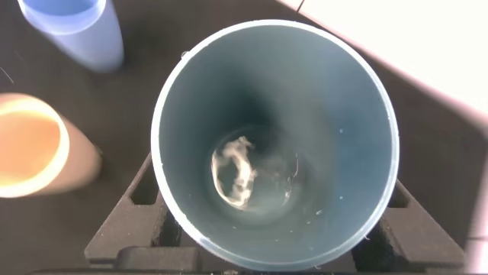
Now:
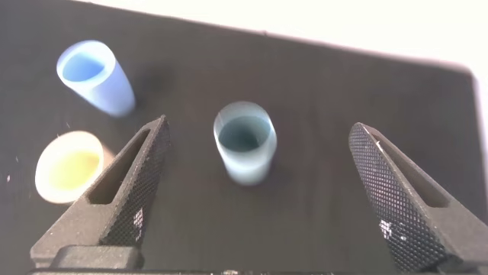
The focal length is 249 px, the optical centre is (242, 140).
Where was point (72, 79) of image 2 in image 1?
[39, 8]
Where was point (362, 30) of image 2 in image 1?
[410, 47]
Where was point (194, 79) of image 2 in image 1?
hidden
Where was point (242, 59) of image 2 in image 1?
hidden
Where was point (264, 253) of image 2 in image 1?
out of view
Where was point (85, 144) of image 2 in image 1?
[46, 115]
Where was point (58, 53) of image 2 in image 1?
out of view
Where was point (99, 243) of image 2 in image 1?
on the gripper
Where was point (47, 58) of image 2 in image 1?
out of view
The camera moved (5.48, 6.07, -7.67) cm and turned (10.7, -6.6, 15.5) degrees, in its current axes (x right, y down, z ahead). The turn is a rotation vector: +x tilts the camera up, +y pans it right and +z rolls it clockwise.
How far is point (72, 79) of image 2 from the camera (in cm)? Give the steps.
Same point in image 1: (39, 8)
Lens distortion: small
With the camera's turn undone = (39, 8) rotated by (-10.7, 6.6, -15.5) degrees = (74, 116)
Parallax in y = 116 - 79 = 37 px
Pixels from centre = 116 - 140 = -24 px
Depth = (focal length * move down - pixels from centre * move ahead) / parallax = (249 * 6.07 - (-24) * (-7.67)) / 37 = (1511.43 - 184.08) / 37 = 1327.35 / 37 = 35.9 cm
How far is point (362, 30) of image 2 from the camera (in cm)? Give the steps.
Same point in image 1: (410, 47)
Lens distortion: small
With the camera's turn undone = (410, 47) rotated by (-10.7, 6.6, -15.5) degrees = (415, 47)
Parallax in x = 415 - 362 = 53 px
Pixels from centre = 415 - 242 = 173 px
Depth = (focal length * move right - pixels from centre * move ahead) / parallax = (249 * 5.48 - 173 * (-7.67)) / 53 = (1364.52 - (-1326.91)) / 53 = 2691.43 / 53 = 50.8 cm
